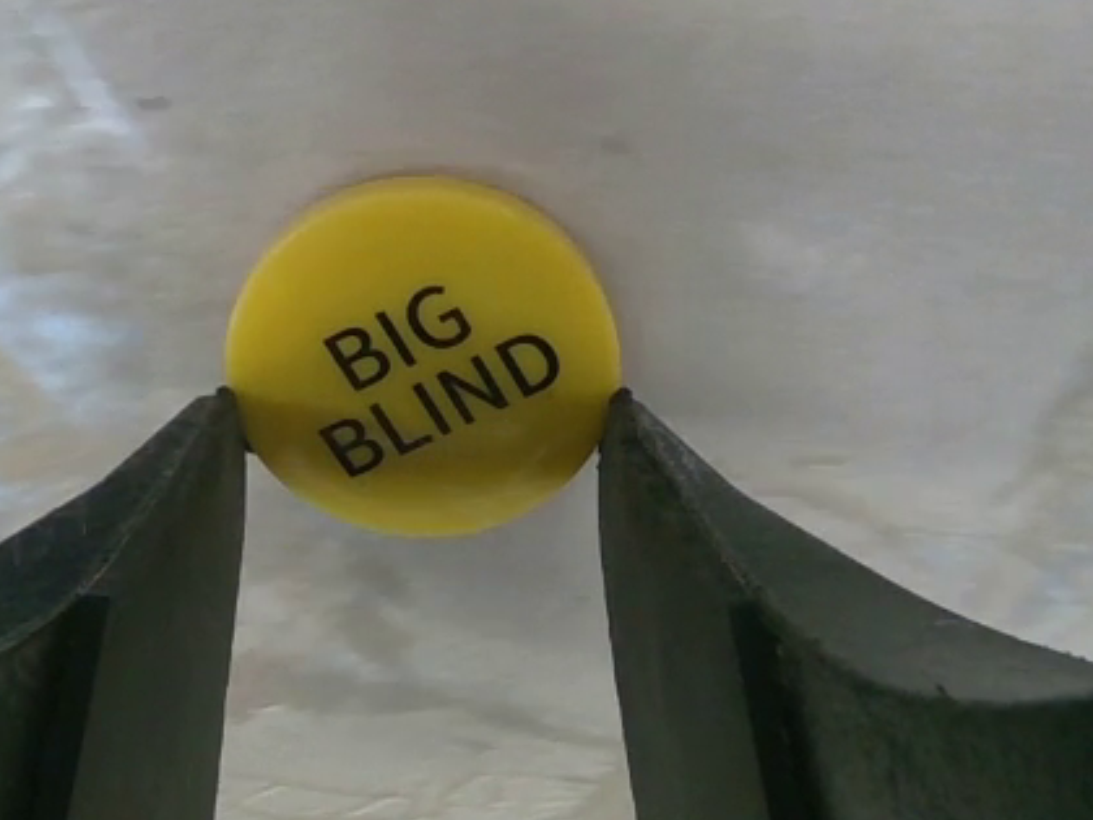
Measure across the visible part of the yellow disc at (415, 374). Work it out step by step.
True size ≈ 4.7 cm
Endpoints: (360, 521), (486, 188)
Size in pixels = sqrt((486 - 360)^2 + (521 - 188)^2) = 356 px
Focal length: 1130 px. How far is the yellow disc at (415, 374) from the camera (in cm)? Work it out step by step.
Depth = focal length * true size / size in pixels = 1130 * 4.7 / 356 = 14.9 cm
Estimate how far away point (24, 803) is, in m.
0.061
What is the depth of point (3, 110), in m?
0.142
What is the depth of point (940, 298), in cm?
14.6
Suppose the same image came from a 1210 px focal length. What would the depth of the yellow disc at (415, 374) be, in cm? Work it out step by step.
Depth = focal length * true size / size in pixels = 1210 * 4.7 / 356 = 16.0 cm
